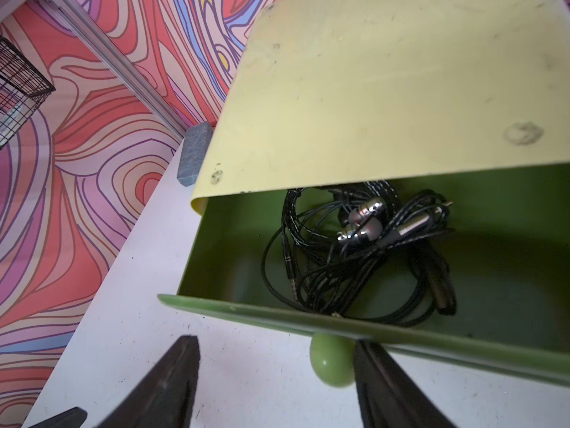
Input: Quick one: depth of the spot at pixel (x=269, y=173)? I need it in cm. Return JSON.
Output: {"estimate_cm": 13.0}
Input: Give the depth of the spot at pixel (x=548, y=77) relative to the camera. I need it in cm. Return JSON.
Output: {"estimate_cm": 9.0}
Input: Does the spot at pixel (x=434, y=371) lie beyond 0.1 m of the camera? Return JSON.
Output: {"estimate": true}
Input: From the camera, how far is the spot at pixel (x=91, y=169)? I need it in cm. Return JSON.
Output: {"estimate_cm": 54.7}
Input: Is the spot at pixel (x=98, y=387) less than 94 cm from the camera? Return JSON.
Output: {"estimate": true}
